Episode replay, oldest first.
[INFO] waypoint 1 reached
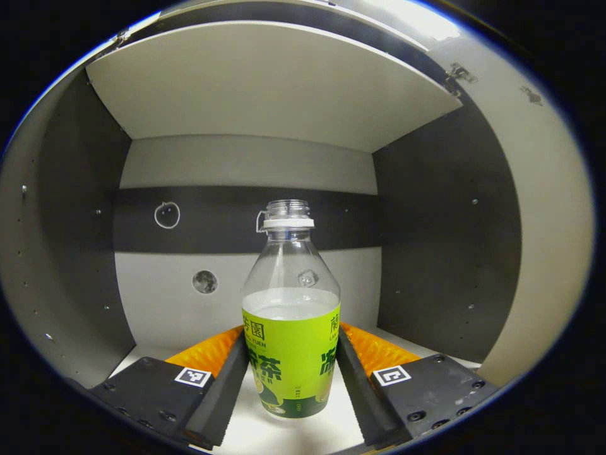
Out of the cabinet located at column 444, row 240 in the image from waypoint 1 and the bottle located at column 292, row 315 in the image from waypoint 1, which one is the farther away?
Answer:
The cabinet is the farther one.
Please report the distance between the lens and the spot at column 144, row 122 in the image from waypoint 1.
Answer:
Somewhere near 0.209 m.
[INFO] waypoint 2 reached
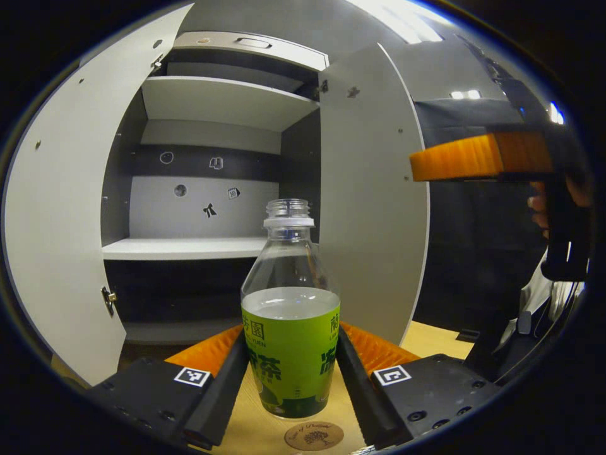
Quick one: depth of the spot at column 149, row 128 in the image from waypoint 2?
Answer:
Estimated at 0.446 m.
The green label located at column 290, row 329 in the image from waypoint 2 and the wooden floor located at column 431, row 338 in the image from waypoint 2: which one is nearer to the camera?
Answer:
Should be the green label.
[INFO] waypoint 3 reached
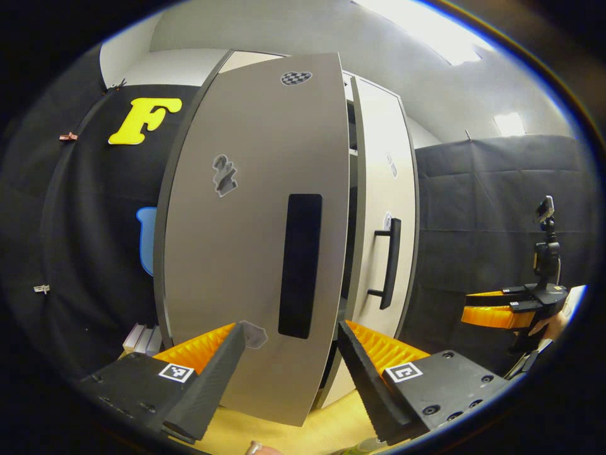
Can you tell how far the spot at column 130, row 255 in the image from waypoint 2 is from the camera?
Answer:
0.252 m, roughly.
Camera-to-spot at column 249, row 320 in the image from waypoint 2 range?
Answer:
About 0.101 m from the camera.
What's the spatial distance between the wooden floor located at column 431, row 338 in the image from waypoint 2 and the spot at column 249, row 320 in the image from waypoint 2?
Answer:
The distance is about 0.674 m.
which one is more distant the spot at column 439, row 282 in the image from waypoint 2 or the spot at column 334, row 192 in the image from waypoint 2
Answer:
The spot at column 439, row 282 in the image from waypoint 2 is the more distant one.
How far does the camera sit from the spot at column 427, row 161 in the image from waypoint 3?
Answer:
Around 1.017 m.
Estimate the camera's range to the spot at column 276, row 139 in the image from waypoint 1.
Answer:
The spot at column 276, row 139 in the image from waypoint 1 sits about 0.341 m away.
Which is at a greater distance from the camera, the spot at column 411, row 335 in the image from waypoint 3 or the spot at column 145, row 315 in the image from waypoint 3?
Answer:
It's the spot at column 411, row 335 in the image from waypoint 3.
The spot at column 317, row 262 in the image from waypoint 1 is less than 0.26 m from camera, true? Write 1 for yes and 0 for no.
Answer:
1
